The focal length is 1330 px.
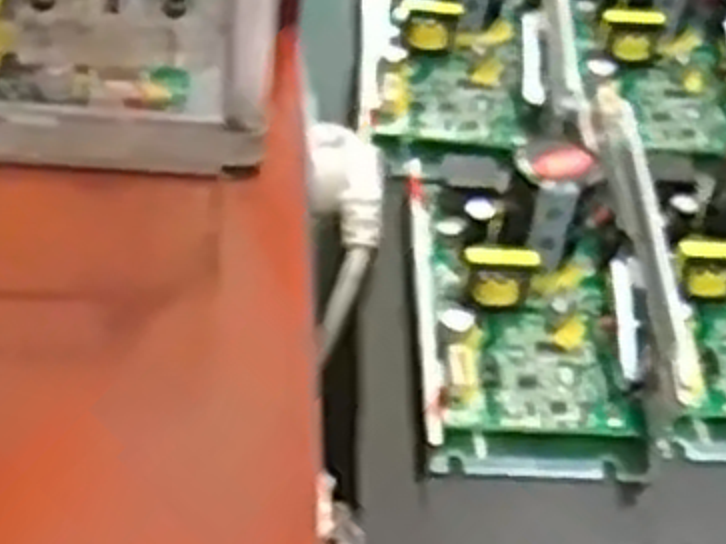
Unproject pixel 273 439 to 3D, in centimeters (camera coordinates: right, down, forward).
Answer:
(-2.2, 4.0, 32.1)

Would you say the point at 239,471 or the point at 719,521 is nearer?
the point at 239,471

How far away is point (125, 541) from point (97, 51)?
13.2 cm

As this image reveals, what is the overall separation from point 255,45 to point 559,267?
18.2 cm

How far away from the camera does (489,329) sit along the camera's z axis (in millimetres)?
444

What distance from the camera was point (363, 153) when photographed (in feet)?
1.583

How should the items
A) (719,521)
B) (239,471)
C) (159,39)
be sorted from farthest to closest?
(719,521) → (159,39) → (239,471)

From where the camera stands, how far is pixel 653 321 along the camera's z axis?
423 mm

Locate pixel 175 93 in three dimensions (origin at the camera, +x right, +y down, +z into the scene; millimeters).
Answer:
(-51, -49, 370)

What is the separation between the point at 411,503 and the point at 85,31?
0.561 ft

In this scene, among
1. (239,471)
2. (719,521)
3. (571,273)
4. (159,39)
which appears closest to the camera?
(239,471)

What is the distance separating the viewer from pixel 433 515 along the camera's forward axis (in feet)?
1.344

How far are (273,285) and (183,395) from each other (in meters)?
0.042

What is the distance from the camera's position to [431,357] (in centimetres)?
42.9

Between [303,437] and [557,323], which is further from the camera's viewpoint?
[557,323]

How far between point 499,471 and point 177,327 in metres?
0.131

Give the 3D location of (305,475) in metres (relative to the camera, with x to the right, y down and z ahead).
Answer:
(-0.014, 0.048, 0.315)

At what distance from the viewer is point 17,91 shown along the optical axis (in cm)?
36.1

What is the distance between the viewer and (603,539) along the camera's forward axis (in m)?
0.410

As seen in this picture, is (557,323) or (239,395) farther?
(557,323)

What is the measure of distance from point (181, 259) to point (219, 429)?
5.6 cm

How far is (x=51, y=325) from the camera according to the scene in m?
0.337

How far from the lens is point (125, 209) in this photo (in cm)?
36.8
